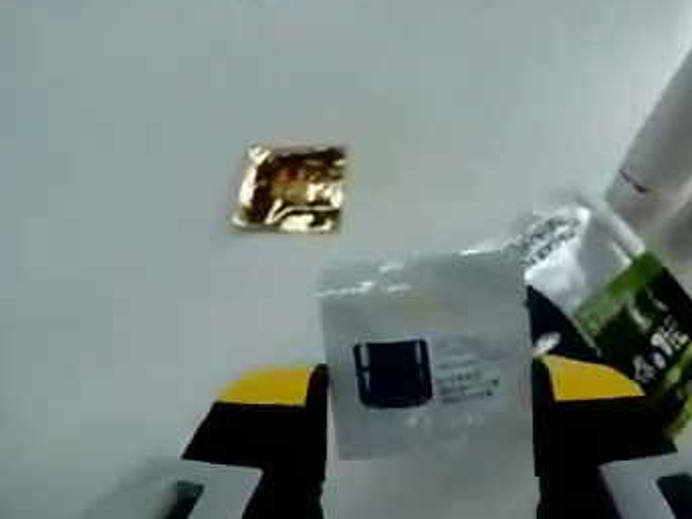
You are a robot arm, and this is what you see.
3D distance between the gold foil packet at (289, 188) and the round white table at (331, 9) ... 21.0 cm
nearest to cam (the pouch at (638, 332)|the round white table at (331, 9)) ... the pouch
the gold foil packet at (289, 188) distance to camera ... 25.7 cm
